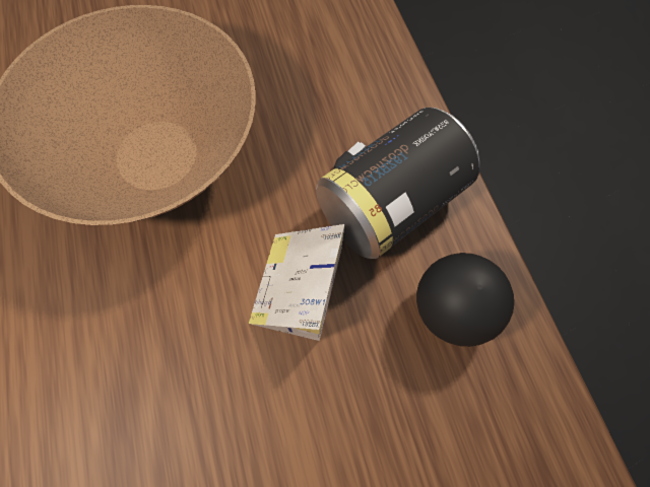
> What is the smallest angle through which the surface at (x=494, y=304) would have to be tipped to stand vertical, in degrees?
65°
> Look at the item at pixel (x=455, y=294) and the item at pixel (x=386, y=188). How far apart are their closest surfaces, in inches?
1.1 in
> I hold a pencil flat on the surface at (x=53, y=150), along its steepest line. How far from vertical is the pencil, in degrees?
42°
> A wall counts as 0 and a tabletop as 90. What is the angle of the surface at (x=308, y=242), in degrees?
47°
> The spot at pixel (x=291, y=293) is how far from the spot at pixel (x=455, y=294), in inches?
4.5 in
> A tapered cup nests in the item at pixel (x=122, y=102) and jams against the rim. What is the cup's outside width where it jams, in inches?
7.5 in
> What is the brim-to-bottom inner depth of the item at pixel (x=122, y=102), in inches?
2.8 in
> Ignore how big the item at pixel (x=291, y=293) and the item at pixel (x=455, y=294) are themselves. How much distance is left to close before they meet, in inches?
2.4 in
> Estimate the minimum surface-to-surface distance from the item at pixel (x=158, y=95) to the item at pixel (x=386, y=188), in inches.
2.4 in
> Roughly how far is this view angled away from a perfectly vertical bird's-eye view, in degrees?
21°
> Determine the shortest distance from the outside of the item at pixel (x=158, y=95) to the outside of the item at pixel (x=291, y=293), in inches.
2.7 in
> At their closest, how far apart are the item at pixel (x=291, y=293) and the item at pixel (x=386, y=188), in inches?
0.2 in
